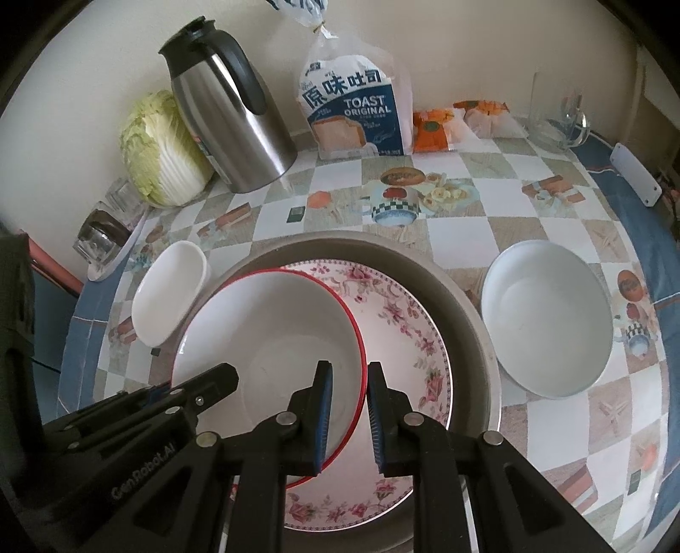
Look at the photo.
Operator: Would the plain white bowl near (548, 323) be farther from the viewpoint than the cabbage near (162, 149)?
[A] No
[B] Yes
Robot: A
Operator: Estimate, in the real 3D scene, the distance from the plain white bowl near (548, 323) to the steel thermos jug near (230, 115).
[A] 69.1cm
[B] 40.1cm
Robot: B
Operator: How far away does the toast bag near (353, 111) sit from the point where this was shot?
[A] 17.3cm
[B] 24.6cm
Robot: B
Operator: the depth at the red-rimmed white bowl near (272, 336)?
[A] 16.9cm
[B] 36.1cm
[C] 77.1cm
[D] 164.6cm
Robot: A
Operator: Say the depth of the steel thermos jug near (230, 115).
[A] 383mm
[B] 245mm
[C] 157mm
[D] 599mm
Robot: B
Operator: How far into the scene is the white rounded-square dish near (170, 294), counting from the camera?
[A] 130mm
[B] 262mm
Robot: B
